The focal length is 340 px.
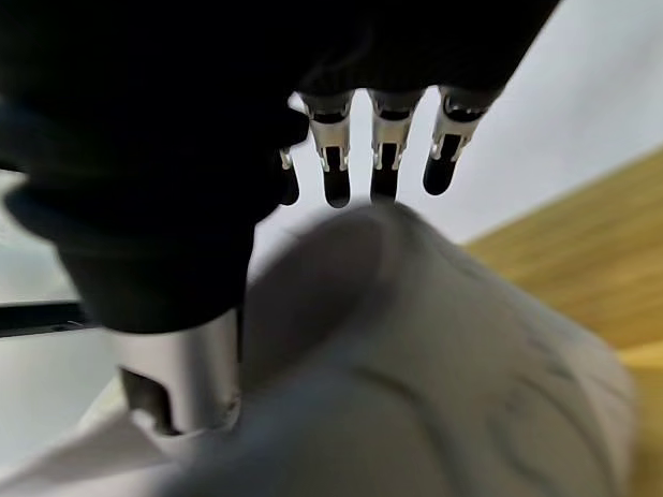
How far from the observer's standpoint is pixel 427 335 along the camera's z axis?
112 millimetres

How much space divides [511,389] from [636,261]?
0.135m

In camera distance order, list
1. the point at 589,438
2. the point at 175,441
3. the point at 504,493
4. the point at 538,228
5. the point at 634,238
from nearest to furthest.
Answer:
the point at 175,441, the point at 504,493, the point at 589,438, the point at 634,238, the point at 538,228

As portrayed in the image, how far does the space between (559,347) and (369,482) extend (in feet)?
0.350

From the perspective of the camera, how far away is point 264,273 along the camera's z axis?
0.140 metres

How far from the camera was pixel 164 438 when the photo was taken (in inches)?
2.74

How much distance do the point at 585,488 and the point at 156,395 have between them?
13.8 cm

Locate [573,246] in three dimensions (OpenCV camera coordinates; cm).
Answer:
(14.4, -0.1, 20.8)

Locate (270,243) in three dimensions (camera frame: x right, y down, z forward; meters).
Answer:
(-0.089, -0.008, 0.499)

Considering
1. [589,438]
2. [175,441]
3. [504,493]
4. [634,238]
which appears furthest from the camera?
[634,238]

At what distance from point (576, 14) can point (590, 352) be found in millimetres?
273

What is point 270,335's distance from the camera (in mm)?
111

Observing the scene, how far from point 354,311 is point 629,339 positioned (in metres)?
0.173

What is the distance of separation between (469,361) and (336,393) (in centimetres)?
4.8

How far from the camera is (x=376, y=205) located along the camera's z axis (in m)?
0.143

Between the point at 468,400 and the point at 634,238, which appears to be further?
the point at 634,238

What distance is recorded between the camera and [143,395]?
0.209 ft

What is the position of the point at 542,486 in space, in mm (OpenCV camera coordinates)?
(63, 71, 100)

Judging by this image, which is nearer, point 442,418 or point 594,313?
point 442,418

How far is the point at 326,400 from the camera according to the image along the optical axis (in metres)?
0.092

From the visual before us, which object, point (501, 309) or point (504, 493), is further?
point (501, 309)

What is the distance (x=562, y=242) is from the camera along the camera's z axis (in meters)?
0.212

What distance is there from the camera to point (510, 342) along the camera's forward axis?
0.411 ft
